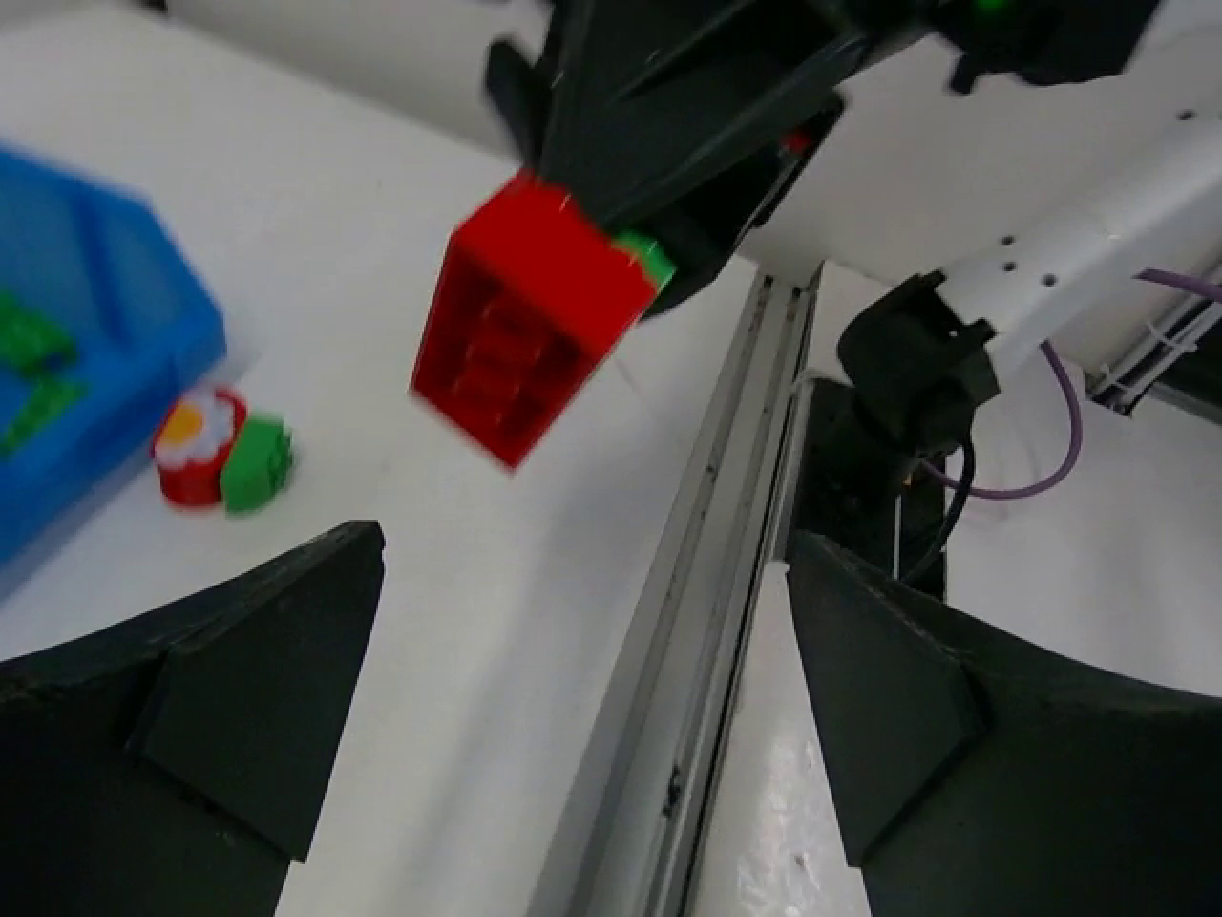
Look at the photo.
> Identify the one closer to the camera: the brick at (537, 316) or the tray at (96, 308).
the brick
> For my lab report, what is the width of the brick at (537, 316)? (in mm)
about 32 mm
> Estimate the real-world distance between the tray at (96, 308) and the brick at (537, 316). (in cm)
about 41.3 cm
